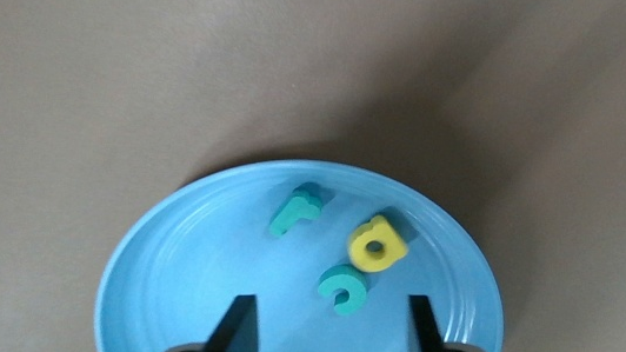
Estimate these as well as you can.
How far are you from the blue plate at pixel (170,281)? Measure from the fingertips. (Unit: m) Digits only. 0.109
